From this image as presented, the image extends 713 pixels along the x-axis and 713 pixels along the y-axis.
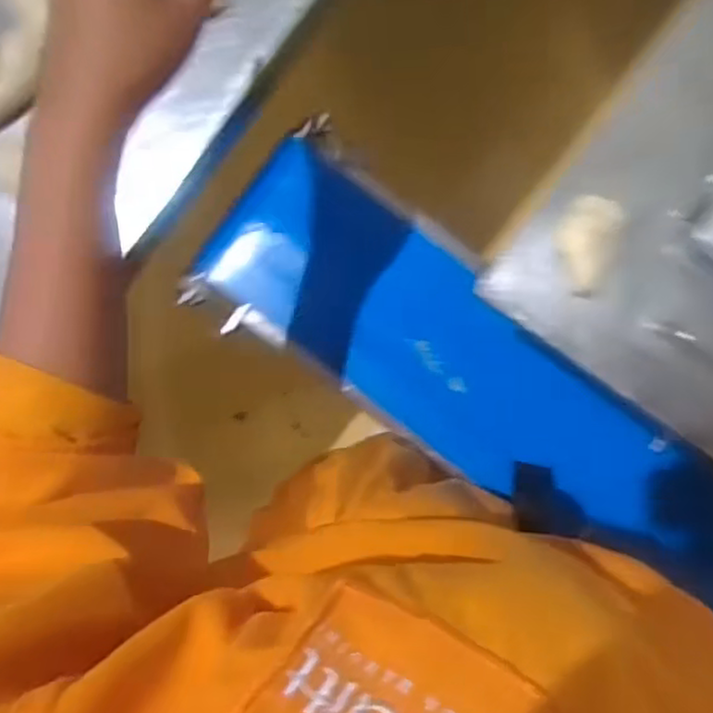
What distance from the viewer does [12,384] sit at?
31.1cm

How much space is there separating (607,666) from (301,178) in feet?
1.76

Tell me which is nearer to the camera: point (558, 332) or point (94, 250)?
point (94, 250)

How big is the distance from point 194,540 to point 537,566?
0.573ft

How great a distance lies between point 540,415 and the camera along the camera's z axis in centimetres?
91.1

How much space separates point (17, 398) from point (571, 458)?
2.423ft

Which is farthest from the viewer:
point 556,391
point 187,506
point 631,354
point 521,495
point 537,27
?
point 537,27

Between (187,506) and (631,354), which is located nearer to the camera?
(187,506)

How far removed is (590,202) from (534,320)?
0.08 m

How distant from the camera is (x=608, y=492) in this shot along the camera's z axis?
0.88 m

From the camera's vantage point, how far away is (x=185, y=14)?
31.0 centimetres

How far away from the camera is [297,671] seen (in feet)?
0.60

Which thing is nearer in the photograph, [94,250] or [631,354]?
[94,250]

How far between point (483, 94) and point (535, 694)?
1.37 metres

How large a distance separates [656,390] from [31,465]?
14.48 inches

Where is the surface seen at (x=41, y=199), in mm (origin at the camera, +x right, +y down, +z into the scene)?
(-128, -63, 280)

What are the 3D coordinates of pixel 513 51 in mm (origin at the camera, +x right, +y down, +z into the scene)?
(301, -581, 1361)

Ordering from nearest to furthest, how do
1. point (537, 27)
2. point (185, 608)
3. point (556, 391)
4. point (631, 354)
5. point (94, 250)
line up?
1. point (185, 608)
2. point (94, 250)
3. point (631, 354)
4. point (556, 391)
5. point (537, 27)

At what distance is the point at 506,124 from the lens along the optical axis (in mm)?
1449

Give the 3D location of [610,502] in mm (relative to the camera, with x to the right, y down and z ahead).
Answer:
(325, 189, 881)

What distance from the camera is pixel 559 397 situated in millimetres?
906

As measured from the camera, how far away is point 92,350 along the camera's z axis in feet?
1.04

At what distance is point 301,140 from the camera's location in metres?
0.64
